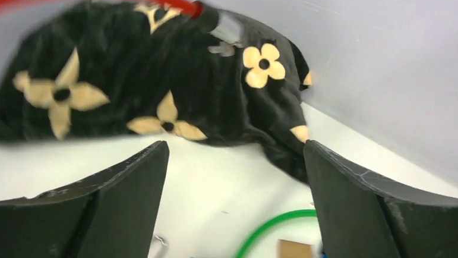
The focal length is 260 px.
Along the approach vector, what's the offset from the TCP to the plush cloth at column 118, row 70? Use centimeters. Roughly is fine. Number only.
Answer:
28
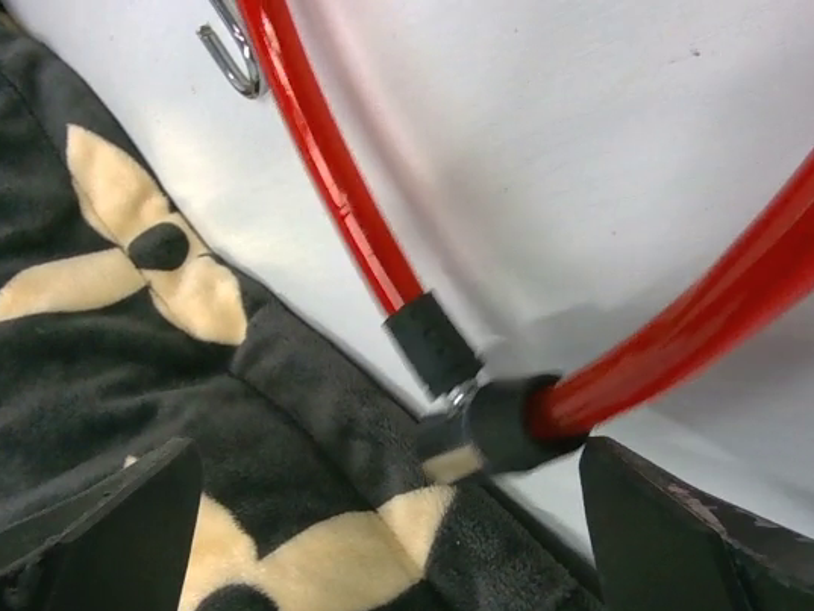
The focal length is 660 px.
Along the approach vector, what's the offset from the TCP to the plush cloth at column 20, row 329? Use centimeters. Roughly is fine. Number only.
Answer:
12
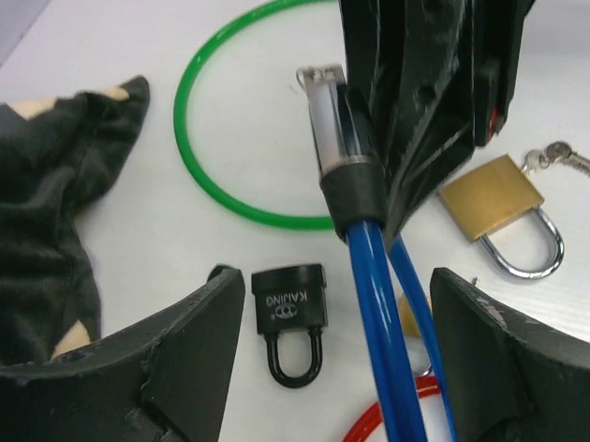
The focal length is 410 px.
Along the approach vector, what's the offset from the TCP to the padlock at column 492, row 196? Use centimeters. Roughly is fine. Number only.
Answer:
14
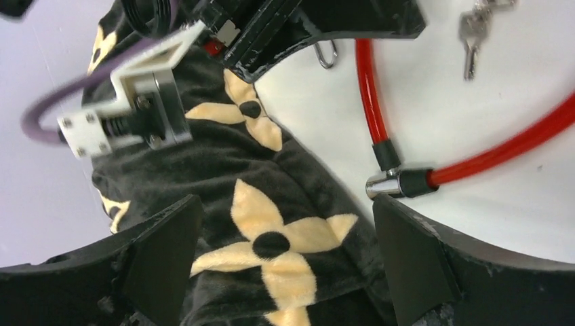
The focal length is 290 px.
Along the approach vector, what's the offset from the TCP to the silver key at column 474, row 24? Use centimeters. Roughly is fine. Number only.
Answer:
10
